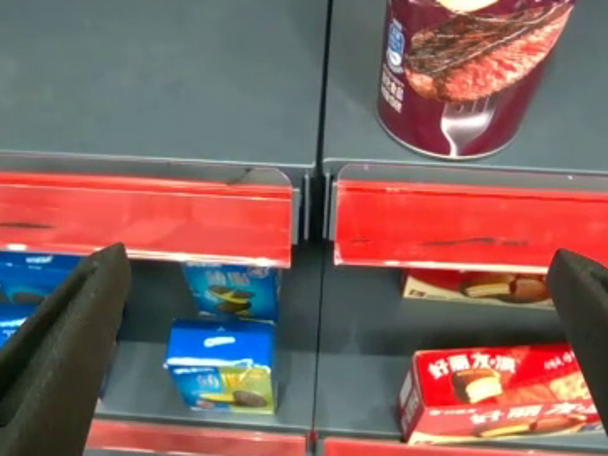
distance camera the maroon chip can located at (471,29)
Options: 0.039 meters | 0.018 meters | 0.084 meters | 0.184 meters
0.184 meters

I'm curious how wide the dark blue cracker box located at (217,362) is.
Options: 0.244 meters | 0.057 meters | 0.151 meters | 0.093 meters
0.093 meters

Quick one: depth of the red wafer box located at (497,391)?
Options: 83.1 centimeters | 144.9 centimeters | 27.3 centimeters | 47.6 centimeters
47.6 centimeters

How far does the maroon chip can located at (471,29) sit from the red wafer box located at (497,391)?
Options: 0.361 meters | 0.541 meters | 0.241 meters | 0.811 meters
0.361 meters

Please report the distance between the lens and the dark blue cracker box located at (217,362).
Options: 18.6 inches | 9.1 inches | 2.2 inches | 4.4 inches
18.6 inches

